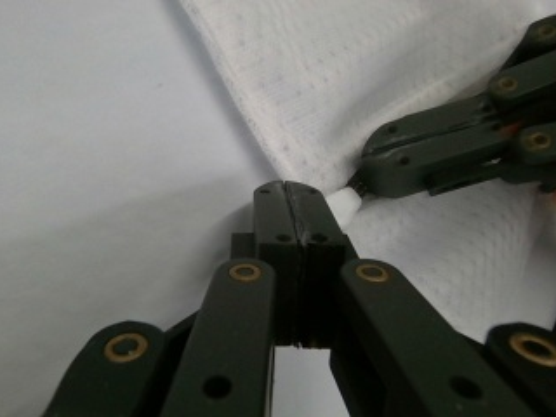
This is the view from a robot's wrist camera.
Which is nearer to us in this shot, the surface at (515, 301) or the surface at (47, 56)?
The surface at (47, 56).
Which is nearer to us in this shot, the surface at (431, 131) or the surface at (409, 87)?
The surface at (431, 131).
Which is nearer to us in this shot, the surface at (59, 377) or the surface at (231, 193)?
The surface at (59, 377).
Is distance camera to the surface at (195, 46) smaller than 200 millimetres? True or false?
True.
